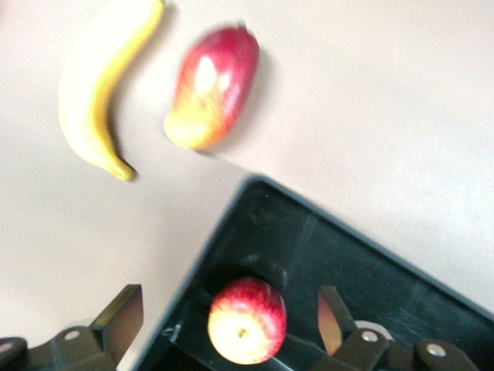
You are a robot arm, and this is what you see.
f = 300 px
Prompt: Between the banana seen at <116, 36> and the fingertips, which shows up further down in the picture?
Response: The fingertips.

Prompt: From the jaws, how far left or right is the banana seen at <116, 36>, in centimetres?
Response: 11.8 centimetres to the left.

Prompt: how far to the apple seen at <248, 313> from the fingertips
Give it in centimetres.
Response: 11.0 centimetres.

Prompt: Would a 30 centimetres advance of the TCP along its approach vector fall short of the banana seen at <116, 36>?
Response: No.

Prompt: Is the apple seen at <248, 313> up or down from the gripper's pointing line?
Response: Down.

